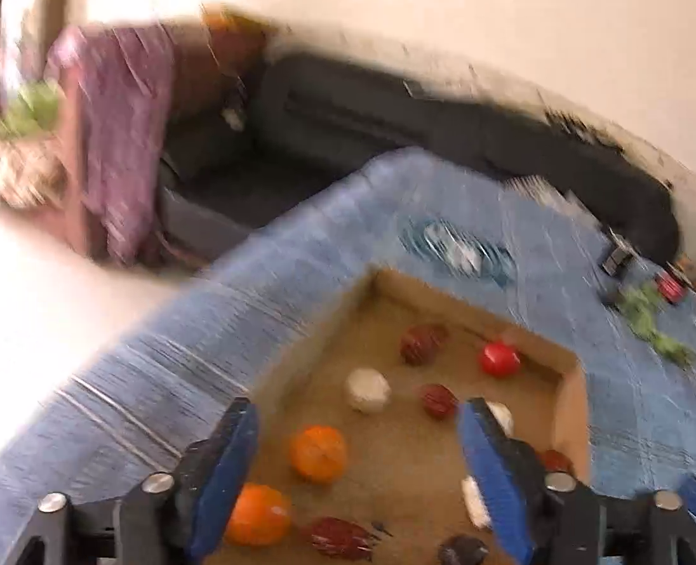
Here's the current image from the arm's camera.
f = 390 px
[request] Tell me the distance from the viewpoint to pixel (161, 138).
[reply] about 1.163 m
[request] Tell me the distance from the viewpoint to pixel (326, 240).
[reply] about 0.404 m
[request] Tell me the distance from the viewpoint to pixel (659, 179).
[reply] about 1.220 m
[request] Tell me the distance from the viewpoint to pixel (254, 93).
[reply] about 1.512 m
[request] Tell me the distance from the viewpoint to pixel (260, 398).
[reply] about 0.213 m
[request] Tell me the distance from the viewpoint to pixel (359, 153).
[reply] about 1.410 m
